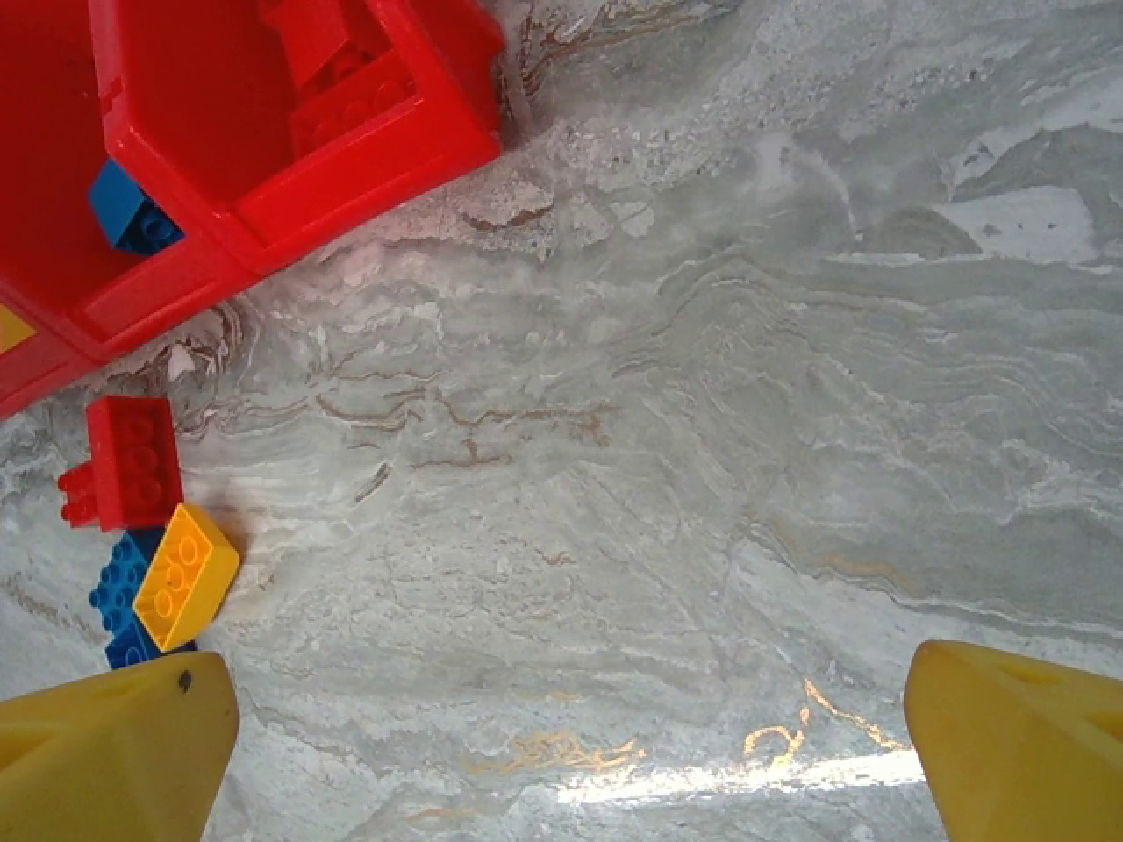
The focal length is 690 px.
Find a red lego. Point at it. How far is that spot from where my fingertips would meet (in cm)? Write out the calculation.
Where the fingertips would meet: pixel (571, 681), depth ≈ 9.3 cm
Red lego: pixel (130, 486), depth ≈ 32.6 cm
Ahead = object depth − fingertip depth = 32.6 − 9.3 = 23.3 cm
Right of the fingertips ≈ -20.9 cm
Down from the fingertips ≈ -0.4 cm
Total distance = √(ahead² + right² + down²) = √(23.3² + (-20.9)² + (-0.4)²) = 31.3 cm
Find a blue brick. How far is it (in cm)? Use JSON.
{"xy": [134, 223], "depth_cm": 31.9}
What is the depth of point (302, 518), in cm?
30.3
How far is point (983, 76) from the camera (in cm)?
18.0
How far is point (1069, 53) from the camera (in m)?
0.171
